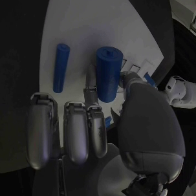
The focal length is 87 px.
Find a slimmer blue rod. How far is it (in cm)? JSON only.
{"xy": [60, 67], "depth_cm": 8.4}
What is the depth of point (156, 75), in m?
0.400
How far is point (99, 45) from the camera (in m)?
0.114
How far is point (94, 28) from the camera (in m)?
0.093
